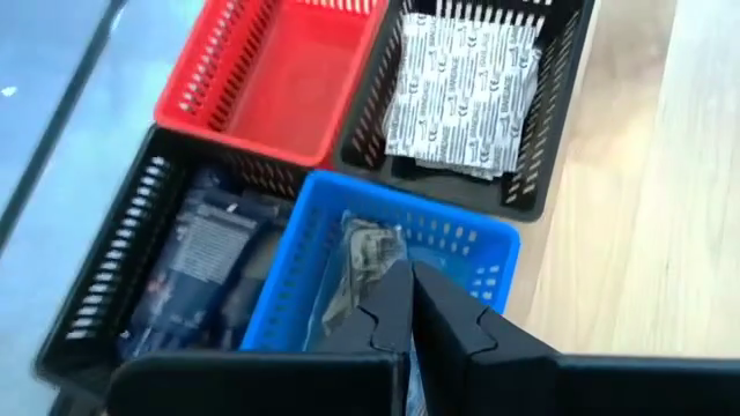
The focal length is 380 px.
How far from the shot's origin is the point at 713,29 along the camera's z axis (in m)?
0.248

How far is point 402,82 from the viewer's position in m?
0.233

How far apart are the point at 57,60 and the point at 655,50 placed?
187.5cm

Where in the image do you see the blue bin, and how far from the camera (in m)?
(464, 250), 0.219 m

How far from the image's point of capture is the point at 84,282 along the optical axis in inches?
8.22

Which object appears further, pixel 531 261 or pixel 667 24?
pixel 667 24

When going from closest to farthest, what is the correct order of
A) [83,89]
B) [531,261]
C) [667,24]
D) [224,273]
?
[224,273] → [531,261] → [667,24] → [83,89]

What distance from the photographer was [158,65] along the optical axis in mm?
1344

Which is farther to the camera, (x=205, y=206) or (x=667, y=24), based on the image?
(x=667, y=24)

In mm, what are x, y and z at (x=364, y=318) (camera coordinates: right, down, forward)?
(-2, 20, 69)

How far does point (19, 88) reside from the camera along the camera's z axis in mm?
1403

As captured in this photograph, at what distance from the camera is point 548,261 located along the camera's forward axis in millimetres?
227

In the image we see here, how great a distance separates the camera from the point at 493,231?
181mm

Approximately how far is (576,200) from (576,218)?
1.2cm

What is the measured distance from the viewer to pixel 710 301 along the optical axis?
0.690 ft

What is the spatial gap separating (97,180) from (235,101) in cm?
128.8

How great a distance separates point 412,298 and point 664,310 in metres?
0.209

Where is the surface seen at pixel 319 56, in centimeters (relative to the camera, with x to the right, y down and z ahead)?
(-4.0, -11.7, 28.0)
